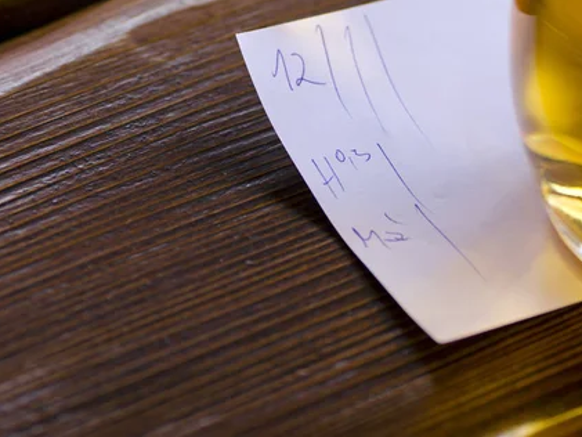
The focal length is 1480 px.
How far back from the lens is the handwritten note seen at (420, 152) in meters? 0.333 meters
